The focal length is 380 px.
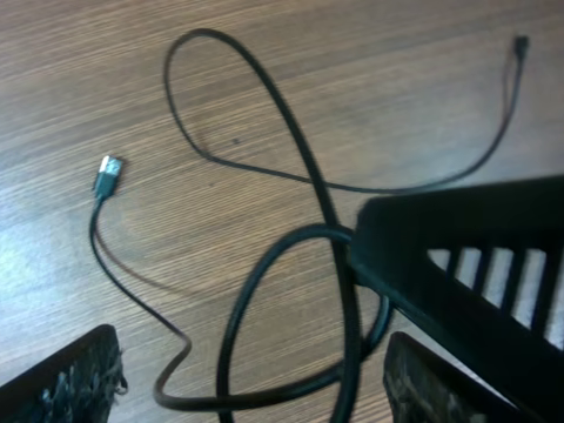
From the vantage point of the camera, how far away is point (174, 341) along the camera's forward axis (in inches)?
11.73

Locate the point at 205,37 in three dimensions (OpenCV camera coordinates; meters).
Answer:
(-0.063, -0.142, 0.307)

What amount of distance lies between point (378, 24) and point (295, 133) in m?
0.124

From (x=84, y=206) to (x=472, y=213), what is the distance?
285 mm

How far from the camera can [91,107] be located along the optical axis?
0.945 feet

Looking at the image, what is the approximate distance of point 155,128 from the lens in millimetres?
298

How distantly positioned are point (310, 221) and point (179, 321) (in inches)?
5.29

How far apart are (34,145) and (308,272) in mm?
238

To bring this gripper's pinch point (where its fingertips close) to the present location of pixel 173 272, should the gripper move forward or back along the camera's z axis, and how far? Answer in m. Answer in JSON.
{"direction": "forward", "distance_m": 0.204}

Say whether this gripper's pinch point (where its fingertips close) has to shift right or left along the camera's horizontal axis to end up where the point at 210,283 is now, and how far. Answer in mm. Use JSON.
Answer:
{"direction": "left", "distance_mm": 51}

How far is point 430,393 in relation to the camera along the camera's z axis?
7.5cm

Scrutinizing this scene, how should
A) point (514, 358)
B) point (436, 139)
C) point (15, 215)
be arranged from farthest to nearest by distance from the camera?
1. point (436, 139)
2. point (15, 215)
3. point (514, 358)

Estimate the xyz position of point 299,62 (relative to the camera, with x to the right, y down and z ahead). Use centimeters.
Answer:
(1.4, -12.5, 32.2)

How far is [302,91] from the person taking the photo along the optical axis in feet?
1.059

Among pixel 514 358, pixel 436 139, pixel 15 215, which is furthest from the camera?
pixel 436 139

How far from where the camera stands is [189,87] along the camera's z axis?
0.996 ft

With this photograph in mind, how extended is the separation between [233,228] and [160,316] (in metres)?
0.091

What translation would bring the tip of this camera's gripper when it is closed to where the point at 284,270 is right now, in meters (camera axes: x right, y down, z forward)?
(0.009, 0.015, 0.222)

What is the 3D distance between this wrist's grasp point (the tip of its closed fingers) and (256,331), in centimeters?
22.6

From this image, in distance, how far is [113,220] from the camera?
290 mm

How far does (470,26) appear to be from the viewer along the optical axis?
1.166 feet

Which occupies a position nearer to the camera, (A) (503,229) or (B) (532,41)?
(A) (503,229)

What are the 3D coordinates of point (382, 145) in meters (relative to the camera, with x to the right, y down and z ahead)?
(0.086, -0.058, 0.336)

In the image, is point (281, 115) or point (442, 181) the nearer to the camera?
point (281, 115)

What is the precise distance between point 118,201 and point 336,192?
0.586 ft

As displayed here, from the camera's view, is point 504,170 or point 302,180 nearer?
point 302,180

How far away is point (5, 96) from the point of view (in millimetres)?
275
